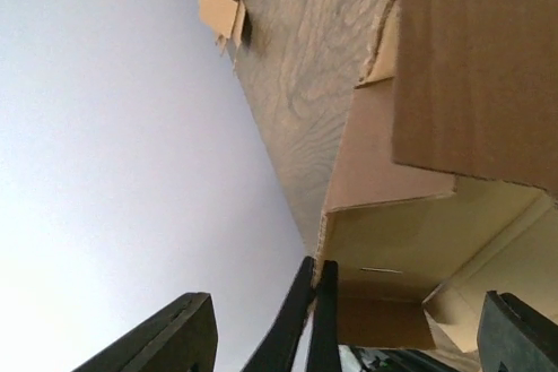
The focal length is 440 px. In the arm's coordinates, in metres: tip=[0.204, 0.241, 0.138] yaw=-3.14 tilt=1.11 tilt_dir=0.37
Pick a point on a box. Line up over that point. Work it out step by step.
Box: at (552, 110)
Where the gripper would land: right of the image
Offset right in the image ≈ -0.008 m
Offset up in the image ≈ 0.032 m
Image right, in the arm's axes = (cos(yaw), sin(yaw)) = (cos(-3.14), sin(-3.14)) = (-1.000, -0.002)
Image up, in the arm's axes = (-sin(yaw), cos(yaw)) = (0.002, -1.000)
Move = offset right × image right + offset up × image up = -0.008 × (-1.000, -0.002) + 0.032 × (0.002, -1.000) = (0.008, -0.032) m
Target = tip + move = (0.204, 0.241) + (0.008, -0.032) = (0.212, 0.209) m
Distance to move = √(0.008² + (-0.032)²) = 0.033 m
Already lined up (within 0.02 m)? 0.033 ≥ 0.02, so no
